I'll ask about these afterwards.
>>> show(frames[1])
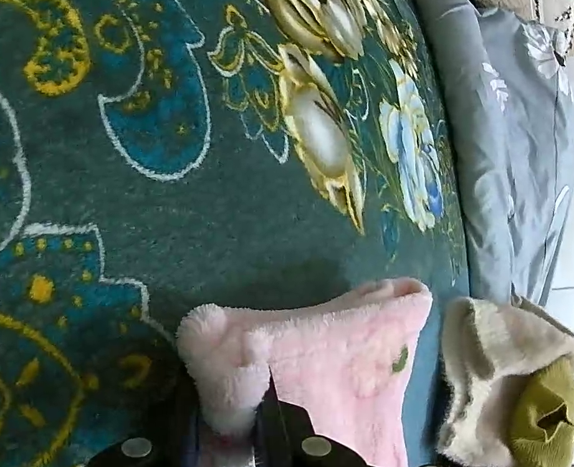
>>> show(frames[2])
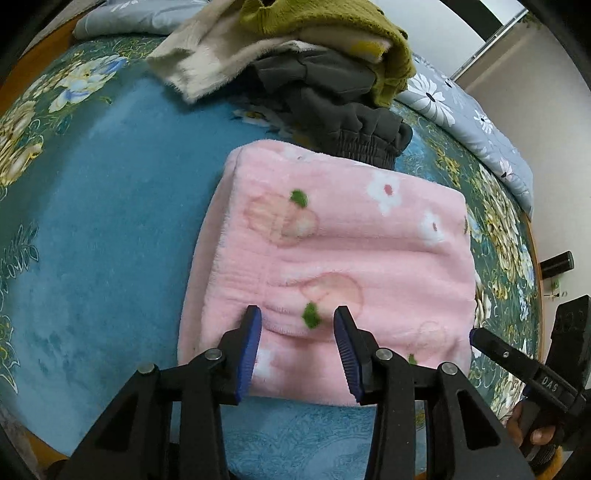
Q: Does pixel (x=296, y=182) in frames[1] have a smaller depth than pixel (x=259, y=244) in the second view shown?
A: no
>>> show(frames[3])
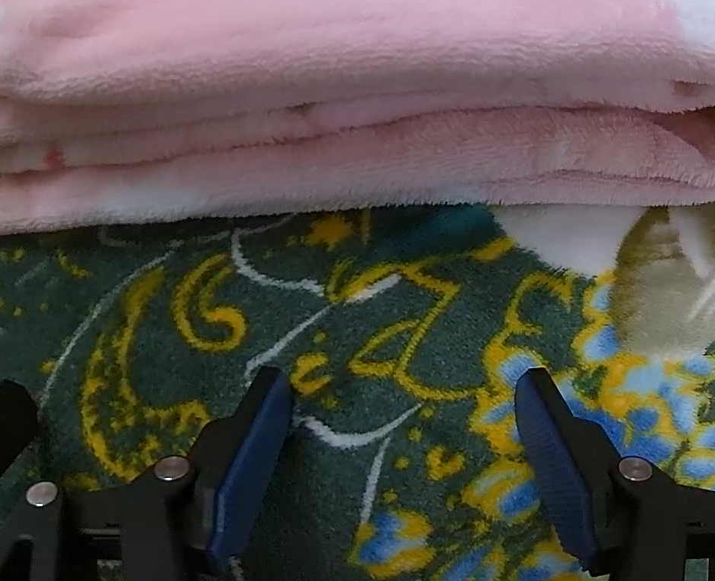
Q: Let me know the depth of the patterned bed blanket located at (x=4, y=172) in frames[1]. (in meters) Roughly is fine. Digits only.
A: 0.08
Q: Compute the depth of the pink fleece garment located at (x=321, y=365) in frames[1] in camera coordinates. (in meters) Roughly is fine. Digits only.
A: 0.14
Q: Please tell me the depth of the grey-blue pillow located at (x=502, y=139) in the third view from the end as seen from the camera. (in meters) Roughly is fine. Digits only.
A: 0.58
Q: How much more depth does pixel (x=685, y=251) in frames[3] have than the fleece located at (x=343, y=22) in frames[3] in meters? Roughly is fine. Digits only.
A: 0.07
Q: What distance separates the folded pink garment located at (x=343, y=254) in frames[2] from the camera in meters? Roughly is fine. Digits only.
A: 0.15
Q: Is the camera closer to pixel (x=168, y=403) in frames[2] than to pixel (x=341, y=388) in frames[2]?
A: yes
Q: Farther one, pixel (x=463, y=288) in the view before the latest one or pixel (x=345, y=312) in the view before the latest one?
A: pixel (x=463, y=288) in the view before the latest one
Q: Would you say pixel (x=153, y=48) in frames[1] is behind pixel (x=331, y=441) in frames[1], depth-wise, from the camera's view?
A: yes
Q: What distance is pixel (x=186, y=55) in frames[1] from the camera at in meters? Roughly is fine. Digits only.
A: 0.15
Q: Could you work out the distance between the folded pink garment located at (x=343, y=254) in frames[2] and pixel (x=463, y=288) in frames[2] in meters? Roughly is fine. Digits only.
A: 0.12
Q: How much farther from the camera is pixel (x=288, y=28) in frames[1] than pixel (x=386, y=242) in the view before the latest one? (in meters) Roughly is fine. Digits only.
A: 0.07
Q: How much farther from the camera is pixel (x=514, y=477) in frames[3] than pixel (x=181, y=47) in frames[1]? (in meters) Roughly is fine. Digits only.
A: 0.03
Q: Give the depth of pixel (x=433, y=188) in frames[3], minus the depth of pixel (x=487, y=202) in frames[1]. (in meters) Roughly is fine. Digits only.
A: -0.36
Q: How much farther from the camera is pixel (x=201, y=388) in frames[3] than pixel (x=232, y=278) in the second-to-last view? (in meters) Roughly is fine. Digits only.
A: 0.07
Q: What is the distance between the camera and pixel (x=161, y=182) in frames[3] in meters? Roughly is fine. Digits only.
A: 0.20
